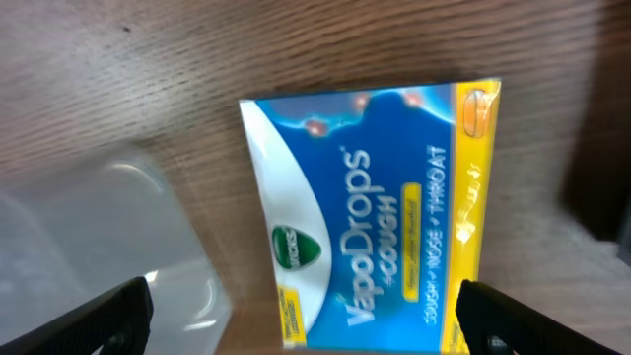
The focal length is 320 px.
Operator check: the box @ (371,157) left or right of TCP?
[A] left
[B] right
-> B
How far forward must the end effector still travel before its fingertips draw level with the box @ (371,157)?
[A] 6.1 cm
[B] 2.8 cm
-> B
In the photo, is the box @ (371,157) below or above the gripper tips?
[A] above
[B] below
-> A
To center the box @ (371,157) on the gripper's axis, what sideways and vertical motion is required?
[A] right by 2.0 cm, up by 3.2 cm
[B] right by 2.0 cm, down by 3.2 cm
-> A
